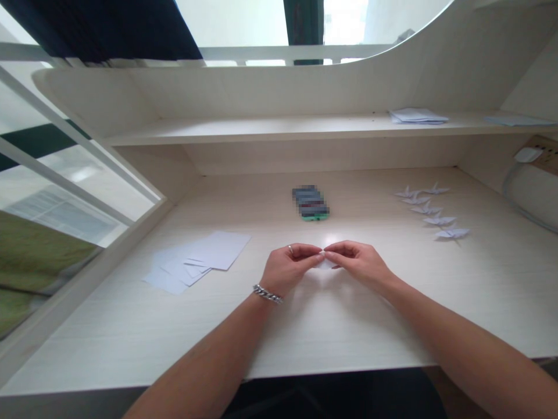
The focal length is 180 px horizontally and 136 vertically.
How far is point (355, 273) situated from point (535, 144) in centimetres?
61.7

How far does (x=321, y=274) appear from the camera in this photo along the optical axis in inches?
13.55

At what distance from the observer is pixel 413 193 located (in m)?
0.472

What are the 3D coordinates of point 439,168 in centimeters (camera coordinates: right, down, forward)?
(59.1, -20.4, 57.0)

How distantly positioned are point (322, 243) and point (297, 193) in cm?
22.4

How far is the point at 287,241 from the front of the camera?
0.430m

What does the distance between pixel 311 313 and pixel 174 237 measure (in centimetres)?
37.9

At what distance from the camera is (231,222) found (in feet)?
1.692

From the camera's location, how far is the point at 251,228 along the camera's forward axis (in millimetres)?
482

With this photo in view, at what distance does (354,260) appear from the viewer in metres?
0.267

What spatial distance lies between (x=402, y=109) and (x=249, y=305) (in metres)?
0.697

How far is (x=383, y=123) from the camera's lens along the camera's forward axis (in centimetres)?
39.0

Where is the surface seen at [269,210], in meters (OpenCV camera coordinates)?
(-0.023, 0.005, 0.537)

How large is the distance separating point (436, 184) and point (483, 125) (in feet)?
0.750

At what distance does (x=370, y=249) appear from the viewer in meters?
0.275

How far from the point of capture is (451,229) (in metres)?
0.344

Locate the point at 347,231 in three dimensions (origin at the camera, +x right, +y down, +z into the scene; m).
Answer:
(0.167, 0.072, 0.419)

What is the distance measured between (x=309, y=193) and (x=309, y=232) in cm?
17.0
